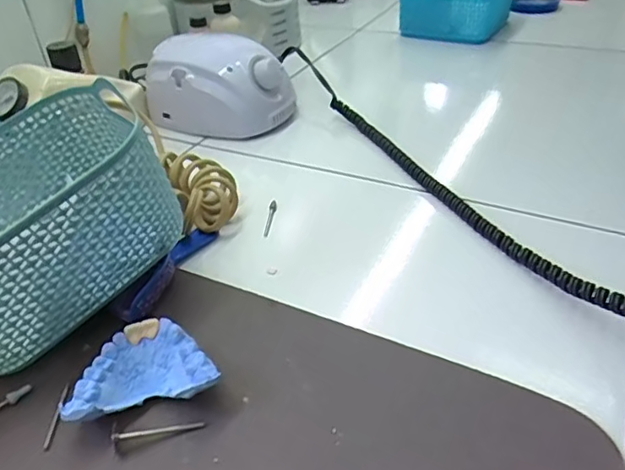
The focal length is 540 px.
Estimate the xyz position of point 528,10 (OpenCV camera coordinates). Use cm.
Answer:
(32.6, -33.8, 81.4)

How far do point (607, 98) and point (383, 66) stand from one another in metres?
0.385

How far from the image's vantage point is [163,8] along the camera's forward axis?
2.159 ft

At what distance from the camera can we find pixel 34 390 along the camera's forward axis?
0.988ft

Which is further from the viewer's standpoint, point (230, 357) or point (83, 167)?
point (83, 167)

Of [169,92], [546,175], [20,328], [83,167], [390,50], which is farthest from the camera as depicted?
[546,175]

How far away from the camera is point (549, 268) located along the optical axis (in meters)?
0.340

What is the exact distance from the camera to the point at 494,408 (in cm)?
27.5

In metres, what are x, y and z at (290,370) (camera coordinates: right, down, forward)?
(-0.012, 0.076, 0.302)

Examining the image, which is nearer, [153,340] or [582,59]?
[153,340]

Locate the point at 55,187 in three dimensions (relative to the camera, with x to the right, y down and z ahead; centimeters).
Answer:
(-17.9, -3.3, 37.6)

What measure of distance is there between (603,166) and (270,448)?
1.123m

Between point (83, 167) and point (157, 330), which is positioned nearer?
point (157, 330)

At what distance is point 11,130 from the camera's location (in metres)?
0.348

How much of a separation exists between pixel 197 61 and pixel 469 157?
2.594 feet

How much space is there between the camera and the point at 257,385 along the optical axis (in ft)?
0.966

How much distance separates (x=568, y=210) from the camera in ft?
4.292

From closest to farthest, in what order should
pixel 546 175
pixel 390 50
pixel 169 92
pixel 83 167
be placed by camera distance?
pixel 83 167
pixel 169 92
pixel 390 50
pixel 546 175

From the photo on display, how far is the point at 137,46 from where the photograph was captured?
2.222 feet

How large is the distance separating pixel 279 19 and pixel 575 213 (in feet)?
3.092

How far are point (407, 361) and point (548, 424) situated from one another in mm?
76

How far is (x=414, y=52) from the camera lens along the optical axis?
0.814 metres

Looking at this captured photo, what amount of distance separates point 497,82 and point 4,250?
2.616ft
